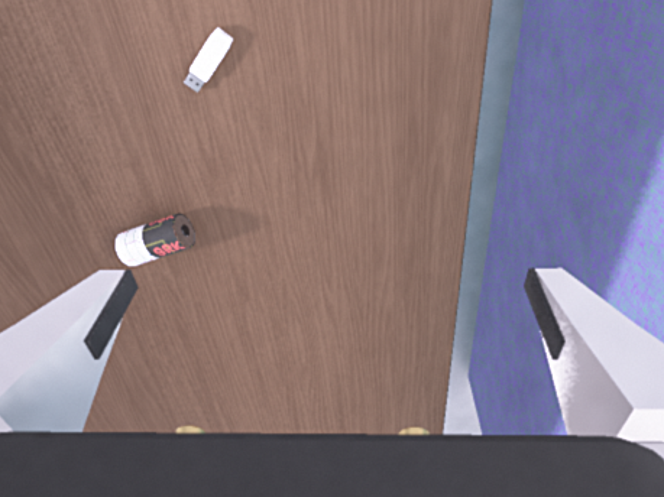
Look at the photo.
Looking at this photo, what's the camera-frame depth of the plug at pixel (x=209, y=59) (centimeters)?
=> around 33.6 cm
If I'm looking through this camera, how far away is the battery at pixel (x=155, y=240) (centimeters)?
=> around 41.3 cm
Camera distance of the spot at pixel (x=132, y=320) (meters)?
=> around 0.523 m
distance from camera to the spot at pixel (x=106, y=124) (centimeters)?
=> around 38.0 cm
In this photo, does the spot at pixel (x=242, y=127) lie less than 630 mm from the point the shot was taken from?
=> yes
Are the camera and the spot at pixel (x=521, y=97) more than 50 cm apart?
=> yes
